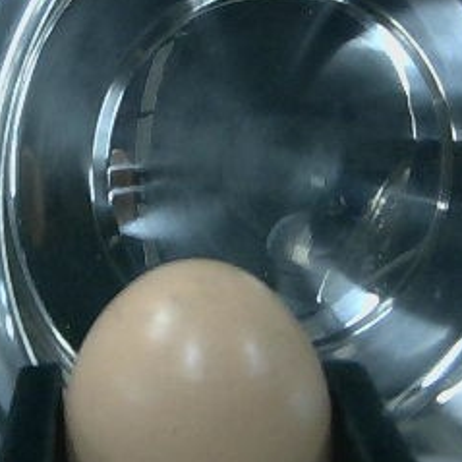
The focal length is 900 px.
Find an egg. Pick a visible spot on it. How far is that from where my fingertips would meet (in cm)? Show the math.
Where the fingertips would meet: pixel (188, 421), depth ≈ 16.0 cm
Egg: pixel (198, 414), depth ≈ 13.1 cm
Ahead = object depth - fingertip depth = 13.1 - 16.0 = -2.9 cm
Right of the fingertips ≈ -0.1 cm
Down from the fingertips ≈ -1.1 cm
Straight-line distance = √(ahead² + right² + down²) = √((-2.9)² + (-0.1)² + (-1.1)²) = 3.1 cm
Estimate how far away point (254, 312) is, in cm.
14.2
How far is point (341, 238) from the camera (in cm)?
31.8
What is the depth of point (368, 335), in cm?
31.8
